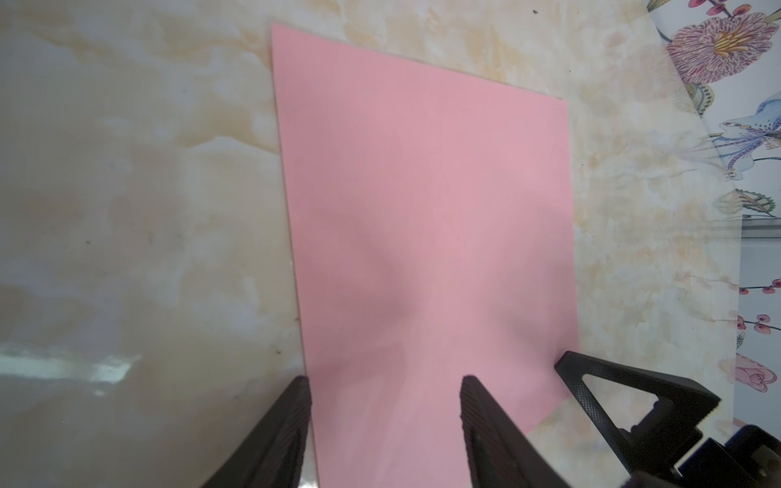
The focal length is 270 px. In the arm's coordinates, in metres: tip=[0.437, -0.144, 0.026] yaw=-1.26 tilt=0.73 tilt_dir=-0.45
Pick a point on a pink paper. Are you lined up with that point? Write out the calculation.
Pink paper: pixel (427, 156)
Where the gripper would land, going straight down: (365, 374)
Offset right in the image ≈ 0.030 m
Offset up in the image ≈ 0.086 m
Image right, in the arm's axes = (cos(yaw), sin(yaw)) = (cos(-1.26), sin(-1.26)) = (0.306, -0.952)
Image up, in the arm's axes = (-sin(yaw), cos(yaw)) = (0.952, 0.306)
Move = offset right × image right + offset up × image up = 0.030 × (0.306, -0.952) + 0.086 × (0.952, 0.306) = (0.091, -0.002) m
New position = tip + move = (0.437, -0.144) + (0.091, -0.002) = (0.528, -0.146) m
Distance to move = √(0.091² + (-0.002)²) = 0.091 m
Lined up (within 0.02 m)? 0.091 ≥ 0.02, so no
